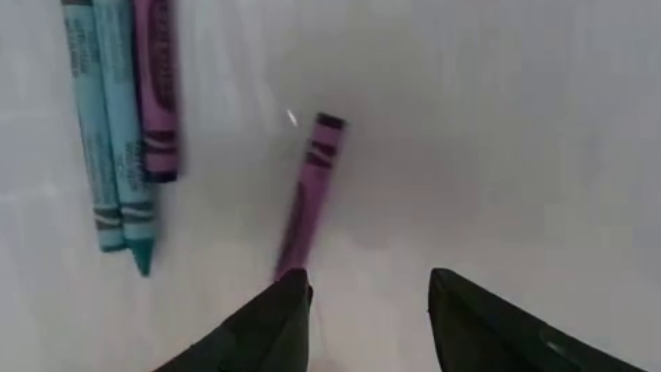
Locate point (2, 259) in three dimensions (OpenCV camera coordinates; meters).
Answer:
(-0.108, 0.024, 0.143)

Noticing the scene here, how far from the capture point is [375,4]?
11.8cm

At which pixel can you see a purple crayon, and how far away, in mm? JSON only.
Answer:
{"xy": [306, 197], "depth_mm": 131}

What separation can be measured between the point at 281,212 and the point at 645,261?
0.354 ft

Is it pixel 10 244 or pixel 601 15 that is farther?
pixel 10 244

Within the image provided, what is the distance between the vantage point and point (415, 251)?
133 millimetres

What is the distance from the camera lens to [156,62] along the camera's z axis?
0.396 feet

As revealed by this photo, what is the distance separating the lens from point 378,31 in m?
0.12

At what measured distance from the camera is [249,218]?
13.3cm

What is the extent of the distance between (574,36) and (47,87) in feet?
0.47

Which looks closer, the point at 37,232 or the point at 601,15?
the point at 601,15

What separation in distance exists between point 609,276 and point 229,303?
0.12 metres

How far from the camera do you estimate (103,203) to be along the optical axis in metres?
0.13

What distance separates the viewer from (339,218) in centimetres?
13.2

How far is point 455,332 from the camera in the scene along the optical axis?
8.7 centimetres

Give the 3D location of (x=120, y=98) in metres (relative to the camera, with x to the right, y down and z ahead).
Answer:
(-0.056, -0.023, 0.120)

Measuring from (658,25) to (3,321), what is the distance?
0.711 ft
